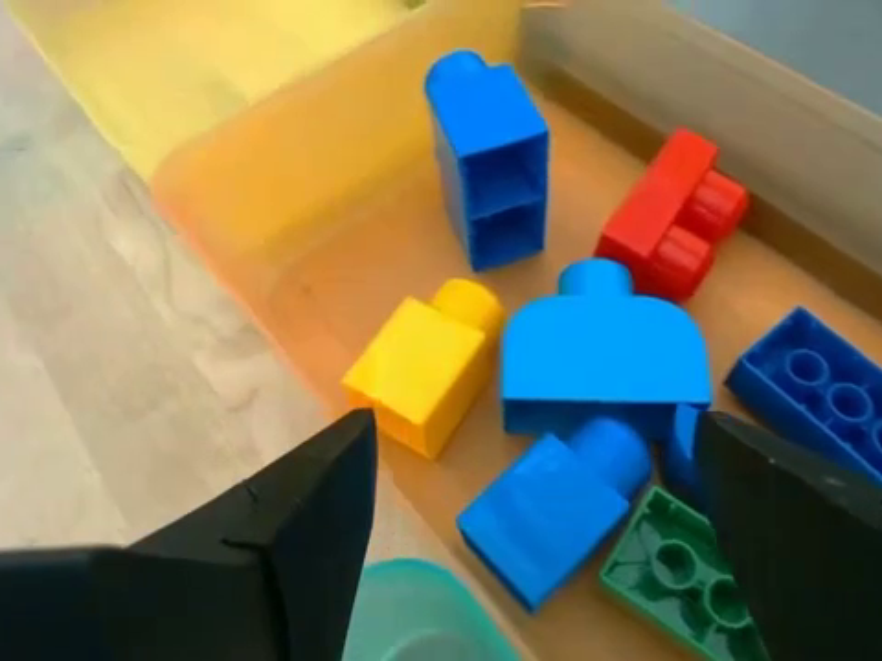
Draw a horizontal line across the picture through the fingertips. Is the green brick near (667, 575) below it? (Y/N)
Y
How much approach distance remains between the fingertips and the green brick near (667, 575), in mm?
36 millimeters
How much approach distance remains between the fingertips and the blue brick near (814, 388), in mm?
76 millimeters
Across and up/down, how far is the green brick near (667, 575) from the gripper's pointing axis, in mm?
41 millimeters to the right, 67 millimeters down
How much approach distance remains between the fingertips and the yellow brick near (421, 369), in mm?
77 millimeters
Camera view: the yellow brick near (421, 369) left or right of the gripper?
left
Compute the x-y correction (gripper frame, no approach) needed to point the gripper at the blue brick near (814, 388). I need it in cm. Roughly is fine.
10 centimeters to the right, 3 centimeters down
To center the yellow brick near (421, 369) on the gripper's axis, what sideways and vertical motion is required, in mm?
31 millimeters to the left, 22 millimeters down
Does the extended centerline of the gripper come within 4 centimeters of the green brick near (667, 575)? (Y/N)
N
